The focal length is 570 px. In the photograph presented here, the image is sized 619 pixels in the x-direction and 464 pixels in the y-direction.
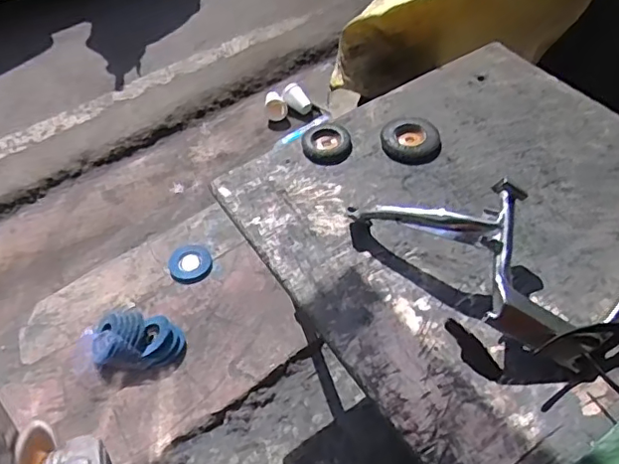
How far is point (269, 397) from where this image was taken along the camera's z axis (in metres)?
1.15

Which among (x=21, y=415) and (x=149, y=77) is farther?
(x=149, y=77)

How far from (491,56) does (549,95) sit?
5.85 inches

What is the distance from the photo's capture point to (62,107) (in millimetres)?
1977

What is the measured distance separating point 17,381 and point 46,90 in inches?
49.33

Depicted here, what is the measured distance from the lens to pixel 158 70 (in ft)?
6.88

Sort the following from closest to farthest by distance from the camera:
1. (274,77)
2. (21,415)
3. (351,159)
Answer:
(351,159) → (21,415) → (274,77)

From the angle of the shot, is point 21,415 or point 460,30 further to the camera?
point 460,30

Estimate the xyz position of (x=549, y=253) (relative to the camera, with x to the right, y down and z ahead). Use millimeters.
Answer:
(359, 33, 837)

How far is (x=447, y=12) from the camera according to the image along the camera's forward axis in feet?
4.11

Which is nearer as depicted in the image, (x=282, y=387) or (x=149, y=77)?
(x=282, y=387)

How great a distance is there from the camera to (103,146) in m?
1.84

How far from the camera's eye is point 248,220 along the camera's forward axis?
908 mm

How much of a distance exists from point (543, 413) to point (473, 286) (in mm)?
197

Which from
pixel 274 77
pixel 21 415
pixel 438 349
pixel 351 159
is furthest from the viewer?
pixel 274 77

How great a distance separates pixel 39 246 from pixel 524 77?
4.402 ft

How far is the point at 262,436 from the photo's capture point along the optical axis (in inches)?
43.20

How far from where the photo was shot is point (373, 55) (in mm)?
1392

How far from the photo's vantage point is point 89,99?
78.87 inches

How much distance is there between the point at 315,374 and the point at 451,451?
0.53 m

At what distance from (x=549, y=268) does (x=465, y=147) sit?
0.27 meters

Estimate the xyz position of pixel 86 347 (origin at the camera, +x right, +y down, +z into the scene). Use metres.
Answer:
(-0.463, 0.240, 1.198)

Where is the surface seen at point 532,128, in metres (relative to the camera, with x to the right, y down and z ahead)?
(0.394, -0.183, 0.994)
